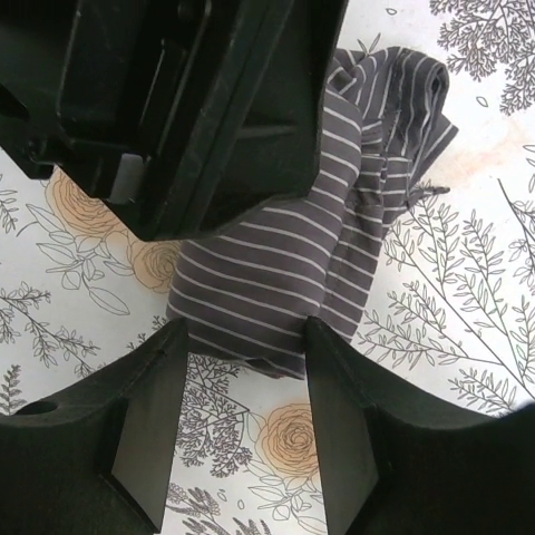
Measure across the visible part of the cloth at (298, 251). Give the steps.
Physical span: about 12.9 cm
Edges: (215, 356), (445, 68)
Apparent span = sqrt((445 - 215)^2 + (356 - 68)^2) = 369 px
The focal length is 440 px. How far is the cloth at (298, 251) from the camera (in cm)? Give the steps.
Depth = focal length * physical span / apparent span = 440 * 12.9 / 369 = 15.4 cm
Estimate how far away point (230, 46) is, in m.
0.07
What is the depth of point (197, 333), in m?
0.16
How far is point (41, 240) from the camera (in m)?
0.19
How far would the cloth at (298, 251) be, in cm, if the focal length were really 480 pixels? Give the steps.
Depth = focal length * physical span / apparent span = 480 * 12.9 / 369 = 16.8 cm
